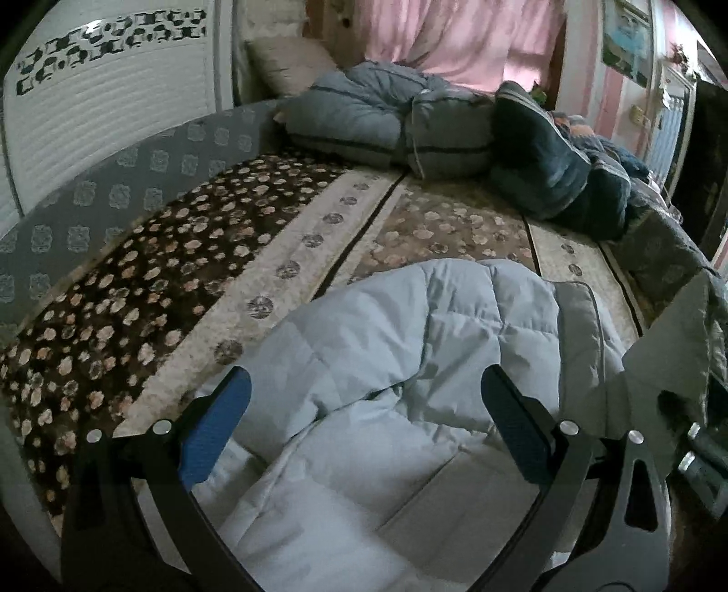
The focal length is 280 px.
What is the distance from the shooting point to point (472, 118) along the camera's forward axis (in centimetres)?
70.1

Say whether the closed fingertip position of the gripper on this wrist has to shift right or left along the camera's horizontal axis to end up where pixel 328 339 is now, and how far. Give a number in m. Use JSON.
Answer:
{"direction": "left", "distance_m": 0.033}

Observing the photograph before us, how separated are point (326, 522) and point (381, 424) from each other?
0.093 m

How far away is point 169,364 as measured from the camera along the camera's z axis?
354 millimetres

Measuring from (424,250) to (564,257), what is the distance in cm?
39.7

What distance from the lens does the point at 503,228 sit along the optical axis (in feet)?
2.124

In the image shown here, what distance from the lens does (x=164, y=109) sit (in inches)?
26.59

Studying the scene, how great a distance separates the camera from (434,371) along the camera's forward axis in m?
0.279

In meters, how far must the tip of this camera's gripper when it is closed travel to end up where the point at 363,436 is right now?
0.102

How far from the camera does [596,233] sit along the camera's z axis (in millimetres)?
632

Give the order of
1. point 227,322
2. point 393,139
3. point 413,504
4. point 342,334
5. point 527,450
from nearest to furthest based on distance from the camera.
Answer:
point 527,450 → point 413,504 → point 342,334 → point 227,322 → point 393,139

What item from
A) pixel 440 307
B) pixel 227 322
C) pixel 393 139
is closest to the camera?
pixel 440 307

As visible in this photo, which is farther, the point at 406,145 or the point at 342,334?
the point at 406,145

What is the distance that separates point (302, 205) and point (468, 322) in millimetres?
539

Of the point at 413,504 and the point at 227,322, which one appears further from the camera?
the point at 227,322

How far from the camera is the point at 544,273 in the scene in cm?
54.0

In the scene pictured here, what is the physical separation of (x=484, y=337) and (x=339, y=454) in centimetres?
20.7

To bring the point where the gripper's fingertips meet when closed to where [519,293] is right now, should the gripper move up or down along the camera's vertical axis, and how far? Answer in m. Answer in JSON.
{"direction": "up", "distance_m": 0.035}

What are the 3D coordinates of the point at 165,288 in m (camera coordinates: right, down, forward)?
(-0.398, -0.010, 0.459)

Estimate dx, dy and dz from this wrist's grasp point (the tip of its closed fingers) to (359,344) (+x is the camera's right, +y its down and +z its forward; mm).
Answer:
(-4, 14, 137)

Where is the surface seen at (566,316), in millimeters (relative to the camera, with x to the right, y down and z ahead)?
(276, 31, 310)

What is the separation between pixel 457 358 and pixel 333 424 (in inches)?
5.97

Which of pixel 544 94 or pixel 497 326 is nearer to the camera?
pixel 497 326

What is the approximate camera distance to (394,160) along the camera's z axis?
0.832m

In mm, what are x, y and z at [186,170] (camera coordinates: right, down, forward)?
(-544, -374, 672)

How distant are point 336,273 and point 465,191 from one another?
0.522 metres

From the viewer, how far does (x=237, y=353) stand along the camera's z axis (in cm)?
38.7
